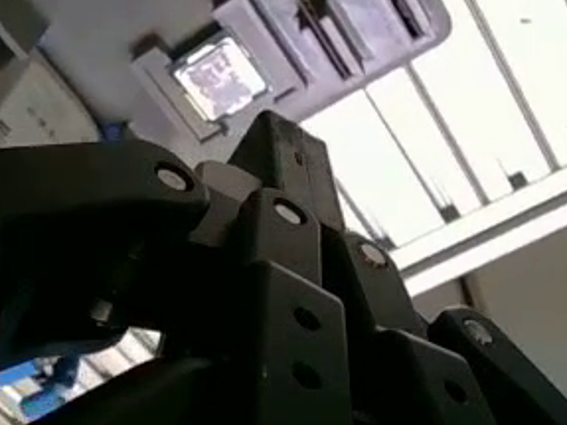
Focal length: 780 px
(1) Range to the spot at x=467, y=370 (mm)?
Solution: about 99 mm
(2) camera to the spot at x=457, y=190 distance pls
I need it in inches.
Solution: about 16.6 in
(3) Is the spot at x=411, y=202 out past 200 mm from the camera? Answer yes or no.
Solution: yes
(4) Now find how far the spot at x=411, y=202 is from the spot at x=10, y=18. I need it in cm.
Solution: about 22.4 cm
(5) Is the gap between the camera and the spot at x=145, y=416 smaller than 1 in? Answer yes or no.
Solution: no
